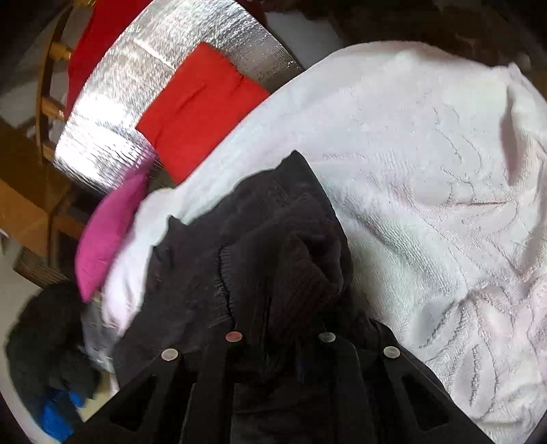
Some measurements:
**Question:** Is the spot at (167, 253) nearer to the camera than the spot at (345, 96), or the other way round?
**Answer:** the spot at (345, 96)

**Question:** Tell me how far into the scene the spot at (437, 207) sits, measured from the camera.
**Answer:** about 10.8 cm

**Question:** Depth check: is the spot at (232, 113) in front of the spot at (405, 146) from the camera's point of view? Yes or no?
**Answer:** no

